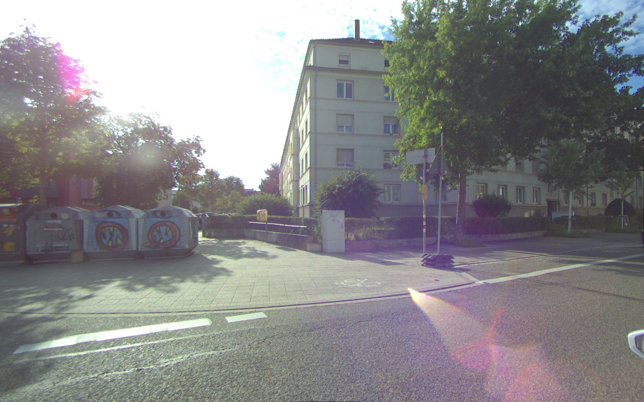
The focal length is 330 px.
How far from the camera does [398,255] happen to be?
34.4 feet

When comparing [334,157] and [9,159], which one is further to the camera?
[334,157]

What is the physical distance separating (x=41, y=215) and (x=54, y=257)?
1271 mm

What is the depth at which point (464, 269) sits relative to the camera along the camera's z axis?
313 inches

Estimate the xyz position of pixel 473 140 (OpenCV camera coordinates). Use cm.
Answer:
(556, -227, 1234)

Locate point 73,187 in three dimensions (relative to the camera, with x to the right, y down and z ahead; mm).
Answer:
(-33772, -2121, 44466)

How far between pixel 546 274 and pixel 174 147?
20.4m

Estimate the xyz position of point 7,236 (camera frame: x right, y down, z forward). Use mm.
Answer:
(-9186, 920, 9576)

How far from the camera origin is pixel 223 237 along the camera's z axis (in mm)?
15955

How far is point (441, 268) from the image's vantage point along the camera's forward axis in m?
8.04

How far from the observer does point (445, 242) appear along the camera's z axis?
566 inches

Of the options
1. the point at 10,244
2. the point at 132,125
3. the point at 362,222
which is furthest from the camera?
the point at 132,125

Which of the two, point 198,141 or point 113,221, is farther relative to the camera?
point 198,141

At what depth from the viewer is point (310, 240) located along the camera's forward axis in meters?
11.6

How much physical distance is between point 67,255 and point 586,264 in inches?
578

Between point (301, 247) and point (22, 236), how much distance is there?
27.3 ft

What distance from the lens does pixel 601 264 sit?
27.9 feet

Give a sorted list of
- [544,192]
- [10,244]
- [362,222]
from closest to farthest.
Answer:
[10,244] → [362,222] → [544,192]

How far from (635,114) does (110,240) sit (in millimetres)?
39548

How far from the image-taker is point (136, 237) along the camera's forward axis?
10.2 m

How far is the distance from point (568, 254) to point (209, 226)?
16.4 metres

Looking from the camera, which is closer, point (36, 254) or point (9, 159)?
point (36, 254)

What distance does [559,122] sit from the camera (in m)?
12.0
